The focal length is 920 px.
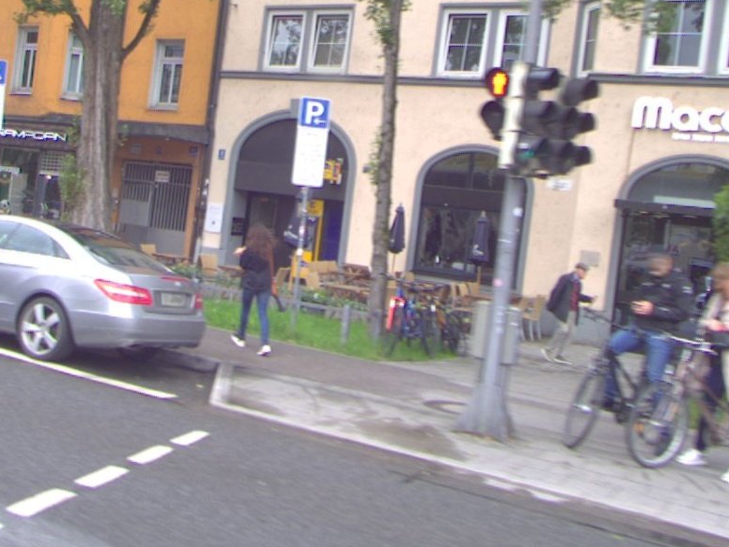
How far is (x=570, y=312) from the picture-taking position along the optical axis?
15.8m

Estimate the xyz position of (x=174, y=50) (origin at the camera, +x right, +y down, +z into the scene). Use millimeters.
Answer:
(-5414, -6058, 25482)

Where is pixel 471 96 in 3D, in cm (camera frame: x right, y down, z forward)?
(237, -384, 2090)

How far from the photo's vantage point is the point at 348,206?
72.9 ft

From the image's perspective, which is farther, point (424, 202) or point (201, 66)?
point (201, 66)

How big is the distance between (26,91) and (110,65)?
1050 centimetres

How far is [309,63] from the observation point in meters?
22.8

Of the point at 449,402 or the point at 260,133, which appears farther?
the point at 260,133

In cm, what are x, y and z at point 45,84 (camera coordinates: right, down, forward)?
(-886, -503, 2465)

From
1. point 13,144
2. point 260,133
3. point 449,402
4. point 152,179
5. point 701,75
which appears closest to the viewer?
point 449,402

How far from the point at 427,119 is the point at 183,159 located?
7.05 meters

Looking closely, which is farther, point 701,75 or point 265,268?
point 701,75

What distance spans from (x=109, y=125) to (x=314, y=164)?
5.32 m

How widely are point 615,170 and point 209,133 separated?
1051cm

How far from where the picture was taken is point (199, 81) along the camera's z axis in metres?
24.2

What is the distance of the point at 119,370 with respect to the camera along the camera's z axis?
372 inches

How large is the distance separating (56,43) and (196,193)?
5.77 metres

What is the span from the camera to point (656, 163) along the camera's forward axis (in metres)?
18.2

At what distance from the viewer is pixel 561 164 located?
26.4ft

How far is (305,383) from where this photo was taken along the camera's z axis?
9647 mm

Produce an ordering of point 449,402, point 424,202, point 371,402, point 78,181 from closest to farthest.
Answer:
point 371,402 < point 449,402 < point 78,181 < point 424,202

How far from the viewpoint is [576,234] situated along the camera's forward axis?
61.8 ft

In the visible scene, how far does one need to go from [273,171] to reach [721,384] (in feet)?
53.7
